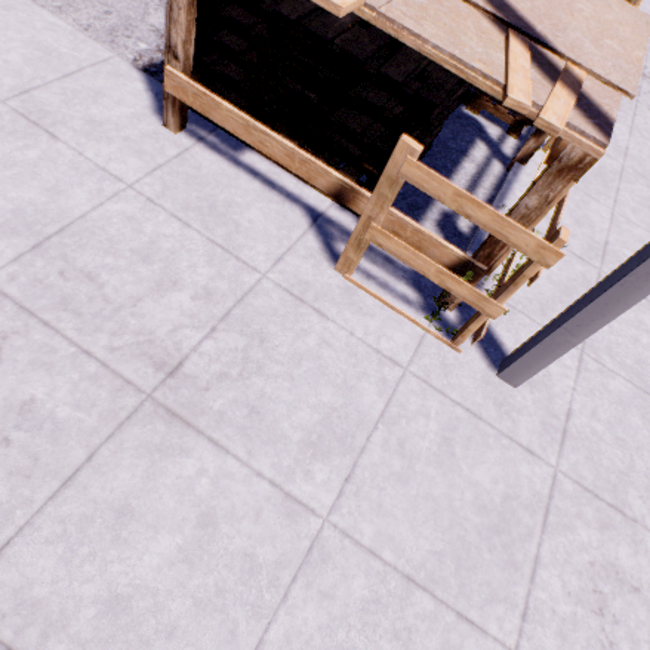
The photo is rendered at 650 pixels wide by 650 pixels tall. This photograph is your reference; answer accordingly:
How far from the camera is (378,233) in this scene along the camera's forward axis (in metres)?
3.33

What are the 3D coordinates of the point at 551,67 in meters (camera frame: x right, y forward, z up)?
(1.41, 3.07, 1.61)

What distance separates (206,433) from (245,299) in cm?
102

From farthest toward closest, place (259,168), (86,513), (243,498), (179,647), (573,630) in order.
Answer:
(259,168) → (573,630) → (243,498) → (86,513) → (179,647)

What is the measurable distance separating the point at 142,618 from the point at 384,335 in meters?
2.31

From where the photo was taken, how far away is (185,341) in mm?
3008

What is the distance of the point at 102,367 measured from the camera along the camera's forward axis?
8.99ft

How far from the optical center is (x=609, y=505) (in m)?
3.34

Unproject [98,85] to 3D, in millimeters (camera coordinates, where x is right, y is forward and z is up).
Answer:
(-1992, 4130, 2094)

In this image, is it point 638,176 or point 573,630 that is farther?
point 638,176

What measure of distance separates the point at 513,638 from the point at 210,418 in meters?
2.10

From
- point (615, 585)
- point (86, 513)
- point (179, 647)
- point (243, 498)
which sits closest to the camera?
point (179, 647)

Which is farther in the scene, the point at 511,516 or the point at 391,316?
the point at 391,316

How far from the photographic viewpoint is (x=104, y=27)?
4889mm

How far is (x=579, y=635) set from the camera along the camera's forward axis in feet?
9.04

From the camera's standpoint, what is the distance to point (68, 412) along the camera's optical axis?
2.54 m

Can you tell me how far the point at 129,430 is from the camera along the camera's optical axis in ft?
8.50

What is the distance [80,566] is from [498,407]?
2823 mm

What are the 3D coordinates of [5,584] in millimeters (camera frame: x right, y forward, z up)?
(-1443, 2043, -1169)

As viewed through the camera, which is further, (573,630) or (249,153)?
(249,153)

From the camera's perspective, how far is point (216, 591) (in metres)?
2.29

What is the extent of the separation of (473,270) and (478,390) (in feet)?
2.91

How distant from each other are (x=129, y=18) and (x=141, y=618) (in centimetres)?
568
